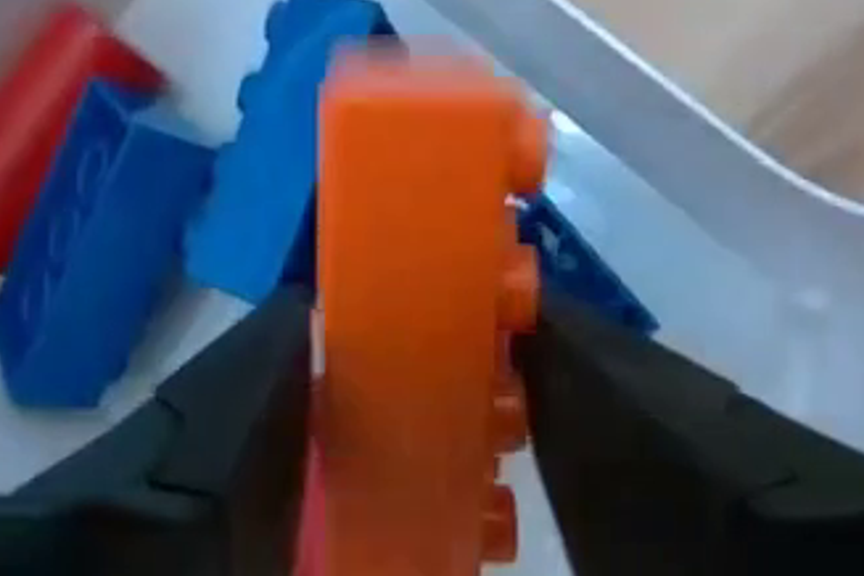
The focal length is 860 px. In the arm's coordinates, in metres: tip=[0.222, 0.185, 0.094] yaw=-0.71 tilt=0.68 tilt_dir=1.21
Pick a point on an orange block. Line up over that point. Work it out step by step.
Orange block: at (410, 331)
Spot straight below the gripper: (412, 328)
Offset right in the picture: about 0.003 m
Offset up in the picture: about -0.002 m
Picture right, in the arm's axes = (cos(yaw), sin(yaw)) = (cos(-0.71), sin(-0.71)) = (0.758, -0.652)
Picture up, in the arm's axes = (-sin(yaw), cos(yaw)) = (0.652, 0.758)
Move = offset right * picture right + offset up * picture up = 0.003 * (0.758, -0.652) + (-0.002) * (0.652, 0.758) = (0.001, -0.003) m
Target = tip + move = (0.222, 0.185) + (0.001, -0.003) = (0.223, 0.182) m
Distance to move = sqrt(0.001^2 + (-0.003)^2) = 0.003 m
Already lined up (within 0.02 m)? 0.003 < 0.02, so yes
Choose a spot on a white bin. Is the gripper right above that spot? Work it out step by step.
White bin: at (722, 212)
Spot straight below the gripper: (412, 328)
Offset right in the picture: about 0.051 m
Offset up in the picture: about 0.030 m
Picture right, in the arm's axes = (cos(yaw), sin(yaw)) = (cos(-0.71), sin(-0.71)) = (0.758, -0.652)
Picture up, in the arm's axes = (-sin(yaw), cos(yaw)) = (0.652, 0.758)
Move = offset right * picture right + offset up * picture up = 0.051 * (0.758, -0.652) + 0.030 * (0.652, 0.758) = (0.058, -0.011) m
Target = tip + move = (0.222, 0.185) + (0.058, -0.011) = (0.280, 0.174) m
Distance to move = sqrt(0.058^2 + (-0.011)^2) = 0.059 m
Lined up (within 0.02 m)? 0.059 >= 0.02, so no
